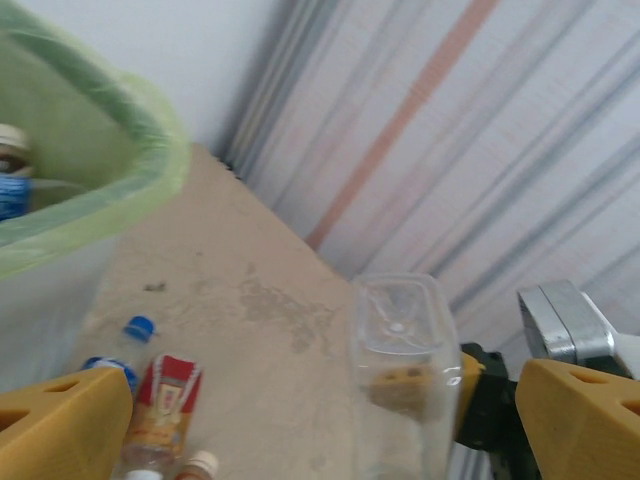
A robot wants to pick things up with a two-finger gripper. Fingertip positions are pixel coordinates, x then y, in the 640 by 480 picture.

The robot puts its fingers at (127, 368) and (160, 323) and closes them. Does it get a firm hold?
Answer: Yes

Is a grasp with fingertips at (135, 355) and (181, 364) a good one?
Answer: No

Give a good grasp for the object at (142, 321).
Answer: [[112, 332], [157, 346]]

